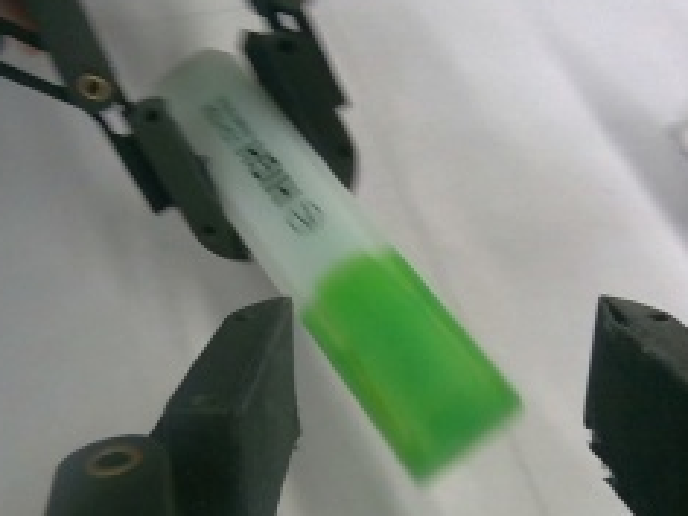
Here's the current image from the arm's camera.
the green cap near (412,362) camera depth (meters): 0.116
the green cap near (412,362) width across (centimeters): 2.3
